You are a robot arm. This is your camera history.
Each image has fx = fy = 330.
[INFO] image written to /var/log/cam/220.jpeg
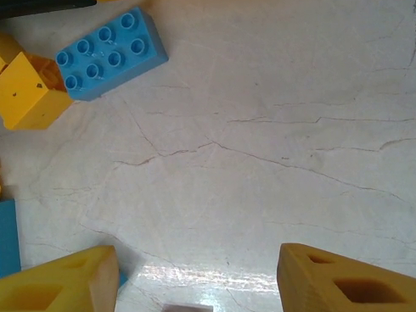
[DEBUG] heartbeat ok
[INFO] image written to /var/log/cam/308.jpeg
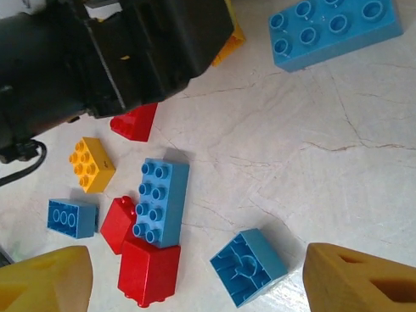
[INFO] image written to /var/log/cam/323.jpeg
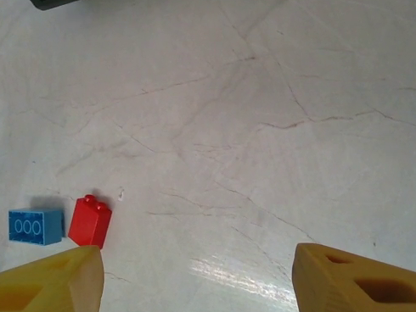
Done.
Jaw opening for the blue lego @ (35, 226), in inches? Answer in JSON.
{"estimate_in": 1.2}
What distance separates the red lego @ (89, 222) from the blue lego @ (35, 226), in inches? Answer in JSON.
{"estimate_in": 3.0}
